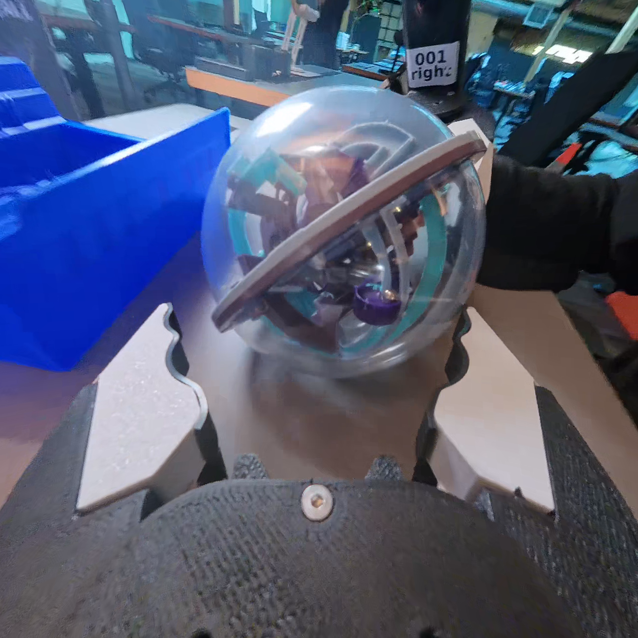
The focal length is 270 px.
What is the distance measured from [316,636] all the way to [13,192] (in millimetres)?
423

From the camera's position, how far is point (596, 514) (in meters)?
0.05

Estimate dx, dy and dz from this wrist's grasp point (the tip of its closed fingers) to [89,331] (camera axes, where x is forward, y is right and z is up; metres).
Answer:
(0.021, -0.149, -0.023)

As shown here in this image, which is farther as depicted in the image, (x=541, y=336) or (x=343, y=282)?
(x=541, y=336)

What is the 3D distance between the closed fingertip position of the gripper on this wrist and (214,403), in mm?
97

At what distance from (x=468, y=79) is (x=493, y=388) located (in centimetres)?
624.8

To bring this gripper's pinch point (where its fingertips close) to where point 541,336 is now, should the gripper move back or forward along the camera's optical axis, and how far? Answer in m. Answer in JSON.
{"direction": "forward", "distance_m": 0.121}

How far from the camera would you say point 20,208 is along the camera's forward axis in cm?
11.1

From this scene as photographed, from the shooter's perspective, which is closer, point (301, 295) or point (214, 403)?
point (301, 295)

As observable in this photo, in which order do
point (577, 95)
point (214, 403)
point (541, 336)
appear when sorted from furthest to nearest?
point (577, 95) > point (541, 336) > point (214, 403)

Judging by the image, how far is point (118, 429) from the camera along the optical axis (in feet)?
0.22

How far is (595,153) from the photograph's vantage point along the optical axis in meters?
3.14

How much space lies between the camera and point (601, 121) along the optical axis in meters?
2.84

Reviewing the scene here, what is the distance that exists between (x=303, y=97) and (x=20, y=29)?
38.2 centimetres

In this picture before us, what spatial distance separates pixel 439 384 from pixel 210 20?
5.78 meters

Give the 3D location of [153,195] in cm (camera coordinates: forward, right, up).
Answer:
(19.9, -12.3, 9.1)

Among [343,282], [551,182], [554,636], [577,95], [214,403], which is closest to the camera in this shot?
[554,636]

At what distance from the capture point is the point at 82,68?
162.6 centimetres

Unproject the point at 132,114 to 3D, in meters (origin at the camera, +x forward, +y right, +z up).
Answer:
(0.529, -0.368, 0.404)

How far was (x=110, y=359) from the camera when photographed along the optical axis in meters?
0.18

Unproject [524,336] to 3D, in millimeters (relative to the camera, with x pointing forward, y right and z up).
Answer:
(269, 207, -17)

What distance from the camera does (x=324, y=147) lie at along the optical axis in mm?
105

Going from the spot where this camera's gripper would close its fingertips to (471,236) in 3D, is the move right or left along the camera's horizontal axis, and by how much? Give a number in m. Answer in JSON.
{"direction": "right", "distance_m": 0.064}

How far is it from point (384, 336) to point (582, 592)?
0.08 metres

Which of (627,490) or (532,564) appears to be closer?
(532,564)

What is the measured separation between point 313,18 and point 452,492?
4.585 feet

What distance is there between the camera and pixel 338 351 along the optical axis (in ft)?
0.38
